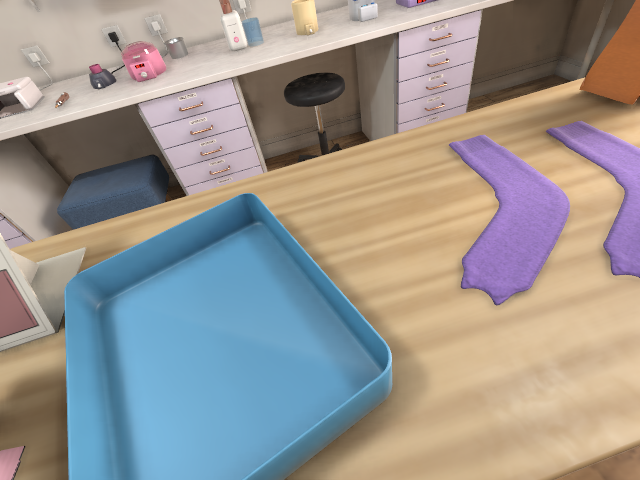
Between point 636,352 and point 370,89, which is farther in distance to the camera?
point 370,89

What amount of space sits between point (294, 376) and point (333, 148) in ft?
6.278

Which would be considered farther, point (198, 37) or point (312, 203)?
point (198, 37)

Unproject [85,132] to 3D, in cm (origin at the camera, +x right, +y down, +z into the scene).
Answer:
(-139.9, -64.1, 195.3)

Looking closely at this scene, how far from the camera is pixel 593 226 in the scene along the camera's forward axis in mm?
466

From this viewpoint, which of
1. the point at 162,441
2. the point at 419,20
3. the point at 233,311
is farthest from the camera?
the point at 419,20

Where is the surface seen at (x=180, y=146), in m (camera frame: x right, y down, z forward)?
(-0.668, -0.448, 1.569)

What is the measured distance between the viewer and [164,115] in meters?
1.460

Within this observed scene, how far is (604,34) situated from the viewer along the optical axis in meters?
2.123

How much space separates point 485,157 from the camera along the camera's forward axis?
61.2 centimetres

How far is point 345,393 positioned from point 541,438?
188 millimetres

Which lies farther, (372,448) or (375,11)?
(375,11)

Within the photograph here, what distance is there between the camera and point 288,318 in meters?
0.439

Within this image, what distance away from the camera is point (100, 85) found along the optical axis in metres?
1.509

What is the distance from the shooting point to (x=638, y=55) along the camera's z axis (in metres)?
0.605

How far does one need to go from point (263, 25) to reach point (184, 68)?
0.597 meters

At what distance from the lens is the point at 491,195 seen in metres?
0.544

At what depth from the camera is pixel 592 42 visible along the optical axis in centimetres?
211.4

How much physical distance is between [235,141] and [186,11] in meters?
0.759

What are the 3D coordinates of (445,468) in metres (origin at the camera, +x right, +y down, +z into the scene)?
(0.116, 0.212, 0.303)

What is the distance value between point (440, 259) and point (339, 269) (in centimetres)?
14.6

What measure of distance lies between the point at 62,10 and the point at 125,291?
184.3 centimetres

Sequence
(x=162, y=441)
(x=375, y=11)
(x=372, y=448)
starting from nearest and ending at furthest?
(x=372, y=448), (x=162, y=441), (x=375, y=11)
